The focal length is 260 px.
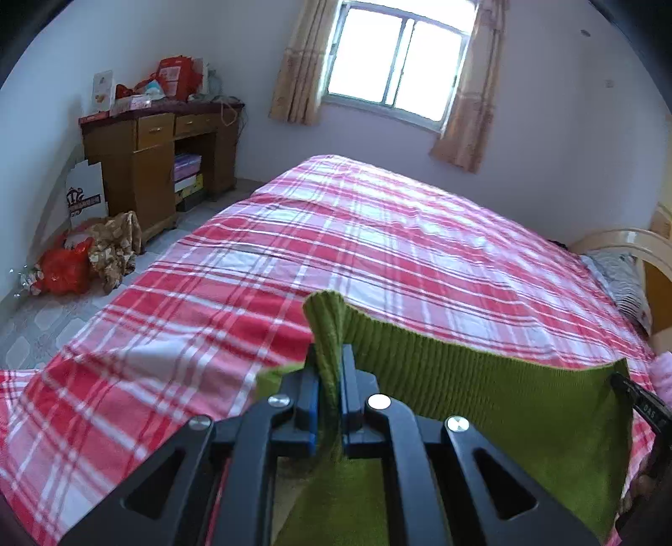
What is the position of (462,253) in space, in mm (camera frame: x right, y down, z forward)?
(295, -71, 504)

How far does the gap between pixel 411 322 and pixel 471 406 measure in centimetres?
15.9

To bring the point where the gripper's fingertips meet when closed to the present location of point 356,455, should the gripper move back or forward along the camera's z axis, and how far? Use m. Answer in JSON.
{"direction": "back", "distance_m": 0.065}

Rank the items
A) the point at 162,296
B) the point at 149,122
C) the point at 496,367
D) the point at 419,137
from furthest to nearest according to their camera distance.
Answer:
the point at 419,137, the point at 149,122, the point at 162,296, the point at 496,367

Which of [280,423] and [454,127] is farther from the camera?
[454,127]

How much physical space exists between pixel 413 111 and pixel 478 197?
2.843 feet

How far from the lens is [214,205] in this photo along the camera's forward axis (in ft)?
5.68

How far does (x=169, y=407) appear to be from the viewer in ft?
0.48

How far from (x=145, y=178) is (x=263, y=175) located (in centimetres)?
113.4

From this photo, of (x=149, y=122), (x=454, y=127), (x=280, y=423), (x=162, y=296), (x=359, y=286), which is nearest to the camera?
(x=280, y=423)

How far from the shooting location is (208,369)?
0.573 ft

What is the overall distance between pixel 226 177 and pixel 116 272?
1.26 m

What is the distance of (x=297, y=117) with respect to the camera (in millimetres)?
1604

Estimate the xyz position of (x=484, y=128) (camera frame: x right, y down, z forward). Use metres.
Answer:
(1.161, -1.167, 1.381)

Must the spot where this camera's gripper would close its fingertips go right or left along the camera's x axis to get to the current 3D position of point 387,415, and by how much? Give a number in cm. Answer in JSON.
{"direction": "right", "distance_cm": 1.9}

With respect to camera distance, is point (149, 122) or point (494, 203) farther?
point (494, 203)

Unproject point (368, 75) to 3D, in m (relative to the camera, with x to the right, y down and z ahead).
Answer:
(0.317, -1.618, 1.472)

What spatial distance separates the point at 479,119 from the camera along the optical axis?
52.41 inches

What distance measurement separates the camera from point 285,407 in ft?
0.24

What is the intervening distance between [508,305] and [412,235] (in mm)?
241

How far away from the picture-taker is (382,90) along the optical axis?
5.015 ft

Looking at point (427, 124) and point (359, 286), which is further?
point (427, 124)

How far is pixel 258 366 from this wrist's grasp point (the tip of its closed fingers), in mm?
89

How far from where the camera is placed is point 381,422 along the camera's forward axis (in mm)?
70

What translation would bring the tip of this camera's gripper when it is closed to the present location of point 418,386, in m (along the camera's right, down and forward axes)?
(0.053, 0.025, 0.006)

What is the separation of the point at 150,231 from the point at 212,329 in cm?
138.0

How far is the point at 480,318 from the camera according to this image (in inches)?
13.01
